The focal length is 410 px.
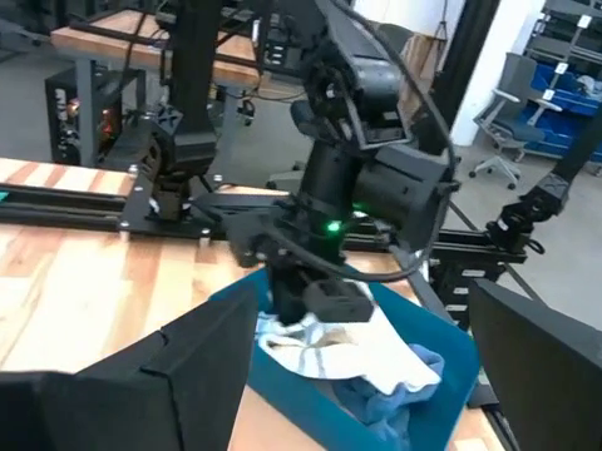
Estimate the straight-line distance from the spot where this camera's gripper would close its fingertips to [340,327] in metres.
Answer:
0.296

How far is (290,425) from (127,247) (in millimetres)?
331

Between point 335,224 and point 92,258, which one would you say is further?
point 92,258

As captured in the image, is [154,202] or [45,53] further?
[45,53]

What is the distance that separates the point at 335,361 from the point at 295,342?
0.043 metres

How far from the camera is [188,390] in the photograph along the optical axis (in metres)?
0.066

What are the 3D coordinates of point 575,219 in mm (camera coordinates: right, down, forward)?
(2424, -50, 3400)

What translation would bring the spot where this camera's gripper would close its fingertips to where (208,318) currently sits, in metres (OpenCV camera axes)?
(-0.036, -0.002, -0.027)

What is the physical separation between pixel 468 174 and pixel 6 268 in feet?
12.259

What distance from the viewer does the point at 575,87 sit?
424.5cm

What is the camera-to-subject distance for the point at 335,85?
0.330 metres

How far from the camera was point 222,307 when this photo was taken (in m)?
0.087

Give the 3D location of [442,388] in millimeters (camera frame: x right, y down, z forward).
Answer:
(147, 170, 408)

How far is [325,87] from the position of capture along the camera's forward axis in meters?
0.339

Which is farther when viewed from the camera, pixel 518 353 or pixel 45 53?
pixel 45 53

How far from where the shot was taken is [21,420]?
0.037 meters

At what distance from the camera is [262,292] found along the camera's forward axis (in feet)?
1.559

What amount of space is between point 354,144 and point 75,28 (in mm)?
1812

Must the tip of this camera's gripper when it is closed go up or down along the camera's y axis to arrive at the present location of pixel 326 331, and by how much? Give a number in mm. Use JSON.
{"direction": "down", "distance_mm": 81}

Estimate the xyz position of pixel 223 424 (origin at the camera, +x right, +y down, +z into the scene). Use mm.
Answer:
(-15, 40, 81)

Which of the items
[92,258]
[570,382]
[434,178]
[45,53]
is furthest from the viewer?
[45,53]

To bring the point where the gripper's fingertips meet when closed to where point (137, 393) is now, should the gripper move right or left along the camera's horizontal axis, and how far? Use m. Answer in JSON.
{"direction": "left", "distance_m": 0.039}

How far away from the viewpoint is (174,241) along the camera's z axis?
1.977 ft

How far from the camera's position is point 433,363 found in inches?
16.22

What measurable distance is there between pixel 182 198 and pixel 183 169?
0.049 metres

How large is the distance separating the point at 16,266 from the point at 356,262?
44.9 centimetres

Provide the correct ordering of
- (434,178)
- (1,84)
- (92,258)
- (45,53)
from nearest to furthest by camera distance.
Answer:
(434,178) → (92,258) → (1,84) → (45,53)
